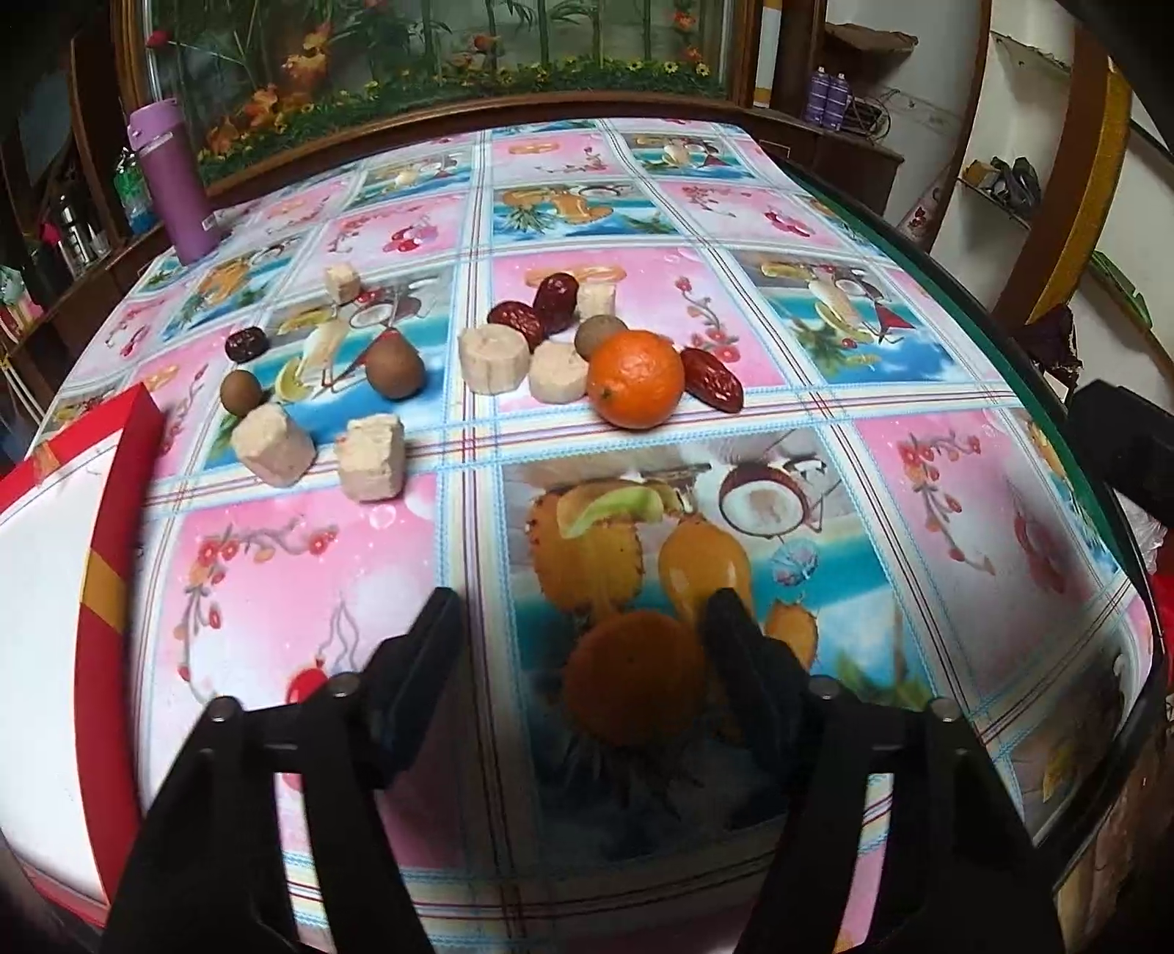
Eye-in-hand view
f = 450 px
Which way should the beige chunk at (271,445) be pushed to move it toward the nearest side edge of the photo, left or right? left
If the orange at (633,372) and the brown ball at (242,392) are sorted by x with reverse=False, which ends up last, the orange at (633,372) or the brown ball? the orange
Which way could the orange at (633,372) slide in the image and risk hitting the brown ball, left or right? left
